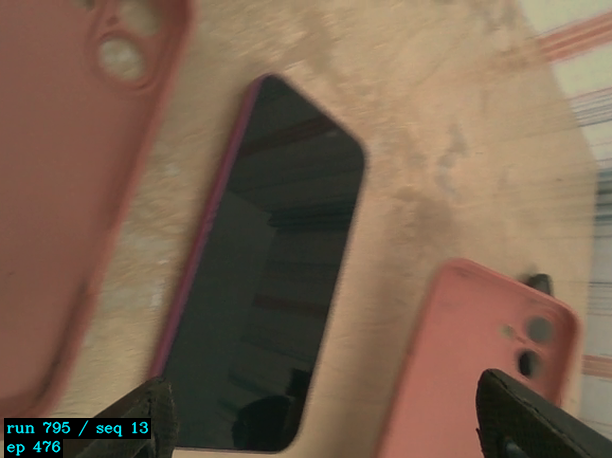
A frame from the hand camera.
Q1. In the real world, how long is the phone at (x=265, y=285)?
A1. 5.8 inches

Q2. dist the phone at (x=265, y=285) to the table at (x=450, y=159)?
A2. 7.2 inches

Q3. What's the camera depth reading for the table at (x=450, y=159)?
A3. 11.3 inches

